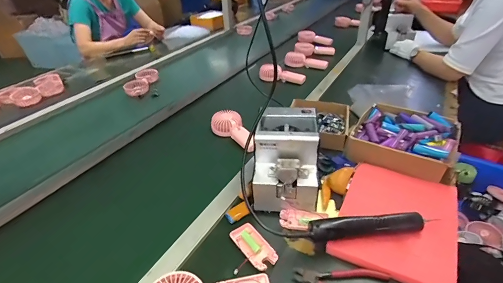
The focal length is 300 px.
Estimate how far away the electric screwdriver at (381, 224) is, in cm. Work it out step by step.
Edge pixels: (309, 233), (439, 219)
Actual size parallel to the image plane ≈ 22.8 cm
Size in the image = √((439 − 309)² + (233 − 219)²) = 131 px
Distance from the camera = focal length × actual size ÷ size in the image = 300 × 22.8 ÷ 131 = 52.2 cm
